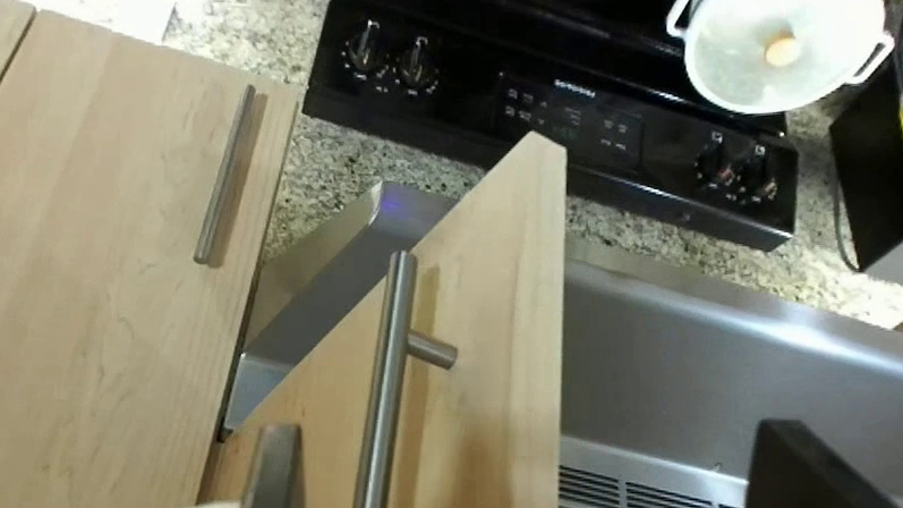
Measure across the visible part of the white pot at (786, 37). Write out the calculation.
Real span ≈ 28.9 cm
Edge pixels: (684, 40), (893, 40)
Span in the image = 893 - 684 = 209 px
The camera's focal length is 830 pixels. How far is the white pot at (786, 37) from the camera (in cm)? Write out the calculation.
Distance = focal length · real span / span in the image = 830 · 28.9 / 209 = 114.8 cm
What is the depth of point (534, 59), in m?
1.266
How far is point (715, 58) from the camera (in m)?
1.221
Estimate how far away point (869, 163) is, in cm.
136.3
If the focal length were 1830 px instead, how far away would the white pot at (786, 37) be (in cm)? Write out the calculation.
Distance = focal length · real span / span in the image = 1830 · 28.9 / 209 = 253.0 cm
